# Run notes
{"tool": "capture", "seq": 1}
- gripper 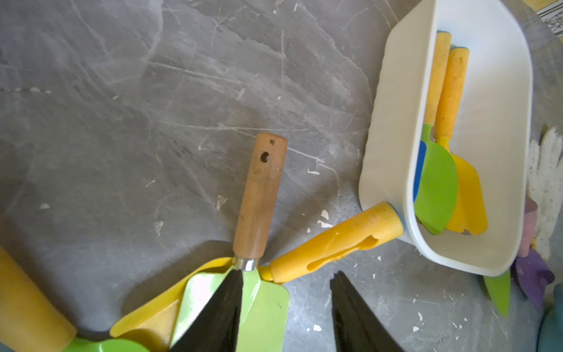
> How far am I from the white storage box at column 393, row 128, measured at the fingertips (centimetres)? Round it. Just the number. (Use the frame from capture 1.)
15
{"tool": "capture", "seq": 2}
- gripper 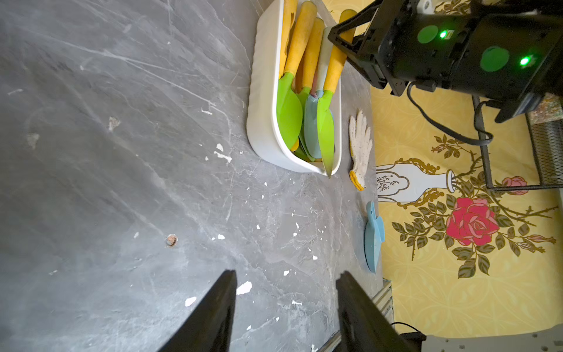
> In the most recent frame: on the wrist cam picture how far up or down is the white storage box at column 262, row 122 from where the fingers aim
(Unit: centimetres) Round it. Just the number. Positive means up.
+3
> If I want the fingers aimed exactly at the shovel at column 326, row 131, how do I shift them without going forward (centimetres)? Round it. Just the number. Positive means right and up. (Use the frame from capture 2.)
+7, +0
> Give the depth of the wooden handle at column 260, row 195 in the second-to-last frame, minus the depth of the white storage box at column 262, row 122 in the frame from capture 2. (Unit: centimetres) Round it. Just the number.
-9
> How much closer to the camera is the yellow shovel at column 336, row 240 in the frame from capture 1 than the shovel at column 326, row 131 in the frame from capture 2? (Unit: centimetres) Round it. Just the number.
16
